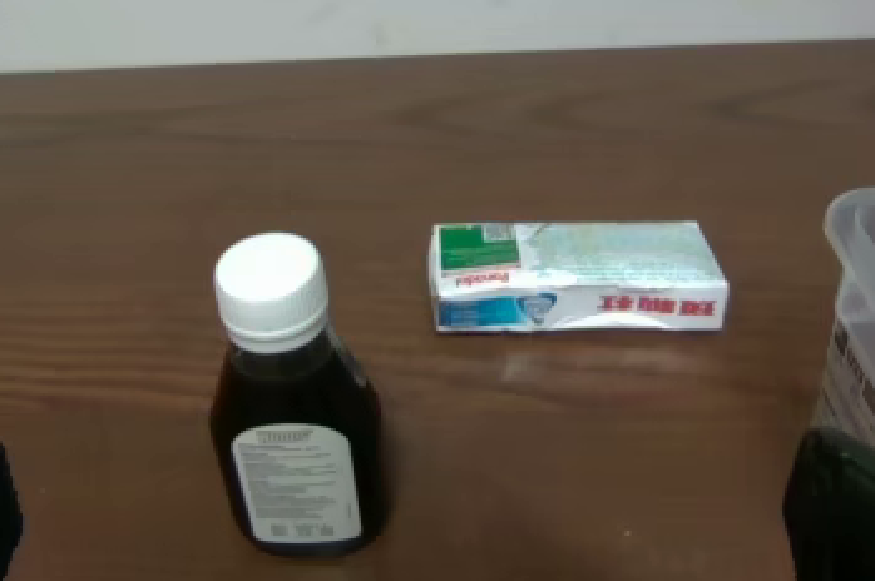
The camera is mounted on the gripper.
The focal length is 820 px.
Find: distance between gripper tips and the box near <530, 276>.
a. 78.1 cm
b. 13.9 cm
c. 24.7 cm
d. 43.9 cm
c. 24.7 cm
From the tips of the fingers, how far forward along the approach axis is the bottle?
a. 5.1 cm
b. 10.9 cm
b. 10.9 cm
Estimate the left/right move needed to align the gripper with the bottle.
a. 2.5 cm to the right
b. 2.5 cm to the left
b. 2.5 cm to the left
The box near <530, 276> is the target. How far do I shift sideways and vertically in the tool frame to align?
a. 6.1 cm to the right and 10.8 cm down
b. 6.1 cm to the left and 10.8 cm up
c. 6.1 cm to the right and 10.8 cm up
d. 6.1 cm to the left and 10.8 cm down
a. 6.1 cm to the right and 10.8 cm down
